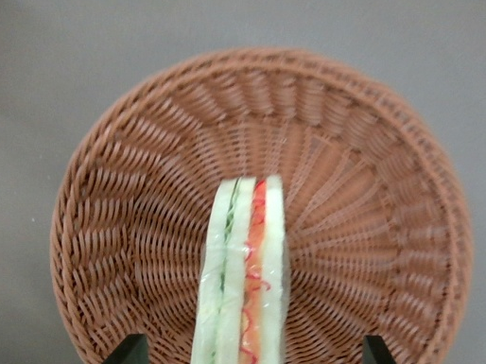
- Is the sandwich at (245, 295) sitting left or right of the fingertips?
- left
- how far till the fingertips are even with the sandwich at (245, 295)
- 1.9 inches
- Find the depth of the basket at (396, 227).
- 11.3 inches
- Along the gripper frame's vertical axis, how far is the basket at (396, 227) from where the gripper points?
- up 1.1 inches
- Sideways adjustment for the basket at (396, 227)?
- right 4.0 inches
